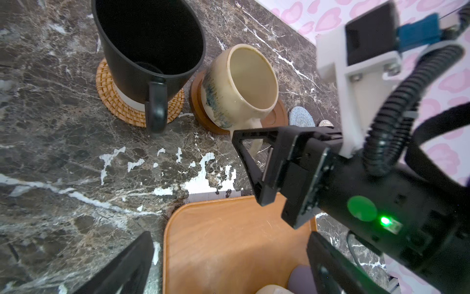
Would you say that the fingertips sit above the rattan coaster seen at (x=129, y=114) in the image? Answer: no
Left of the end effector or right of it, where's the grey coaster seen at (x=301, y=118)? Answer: right
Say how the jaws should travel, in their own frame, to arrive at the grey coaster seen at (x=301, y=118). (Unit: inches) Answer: 7.2 to the right, 1.5 down, 12.9 forward
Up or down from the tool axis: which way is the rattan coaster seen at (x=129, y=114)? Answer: up
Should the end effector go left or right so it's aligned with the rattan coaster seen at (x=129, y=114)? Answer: left
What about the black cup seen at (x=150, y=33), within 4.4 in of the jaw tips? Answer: no
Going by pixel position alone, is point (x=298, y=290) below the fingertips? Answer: yes
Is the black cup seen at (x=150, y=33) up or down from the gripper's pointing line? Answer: up
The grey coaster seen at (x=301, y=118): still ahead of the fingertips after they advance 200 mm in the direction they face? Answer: yes
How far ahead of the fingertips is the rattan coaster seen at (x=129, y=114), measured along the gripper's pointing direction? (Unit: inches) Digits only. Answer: 5.6
